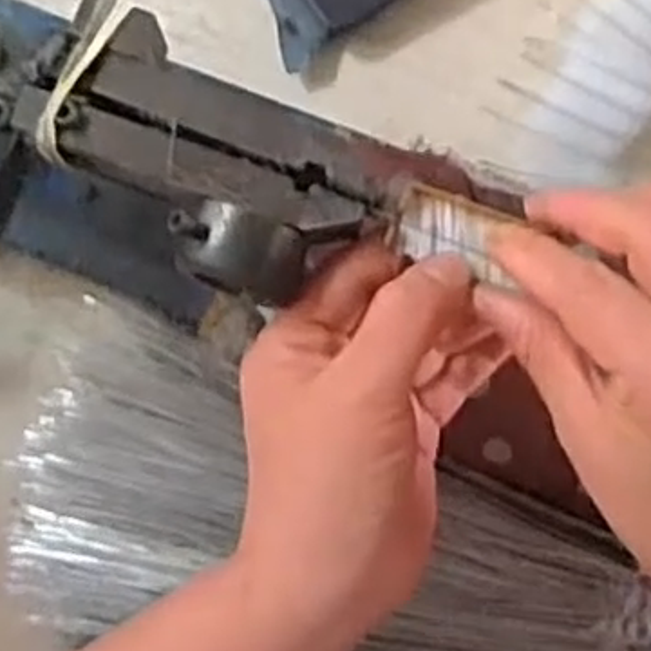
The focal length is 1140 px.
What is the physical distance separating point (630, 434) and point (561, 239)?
6.3 cm

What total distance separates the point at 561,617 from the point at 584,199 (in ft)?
0.607

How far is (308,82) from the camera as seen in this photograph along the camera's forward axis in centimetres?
53.3

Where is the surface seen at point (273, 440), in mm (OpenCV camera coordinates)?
(-16, 36, 356)

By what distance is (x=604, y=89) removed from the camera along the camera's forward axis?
507mm

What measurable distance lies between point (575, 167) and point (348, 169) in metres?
0.195

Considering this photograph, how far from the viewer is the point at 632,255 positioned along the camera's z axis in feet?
1.069

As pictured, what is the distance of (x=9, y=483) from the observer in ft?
1.651

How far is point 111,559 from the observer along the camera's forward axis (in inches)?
19.15

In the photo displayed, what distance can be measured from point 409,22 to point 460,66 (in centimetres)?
3.3

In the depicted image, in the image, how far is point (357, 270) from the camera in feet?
1.211

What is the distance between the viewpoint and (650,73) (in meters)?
0.508

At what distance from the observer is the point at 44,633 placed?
484 mm

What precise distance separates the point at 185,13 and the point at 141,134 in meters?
0.195

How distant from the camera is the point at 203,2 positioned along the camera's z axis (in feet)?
1.779

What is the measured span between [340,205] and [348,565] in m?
0.111

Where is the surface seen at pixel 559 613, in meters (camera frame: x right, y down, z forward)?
(0.091, 0.113, 0.452)

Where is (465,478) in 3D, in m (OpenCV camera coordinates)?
(0.056, 0.061, 0.461)
